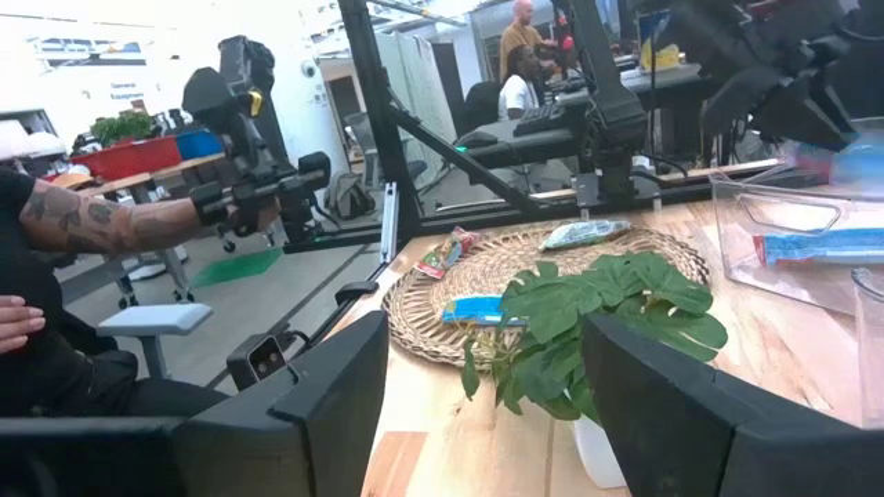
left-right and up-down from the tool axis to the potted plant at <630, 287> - Right: 9 cm; down: 5 cm.
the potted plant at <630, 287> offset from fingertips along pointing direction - 12 cm.
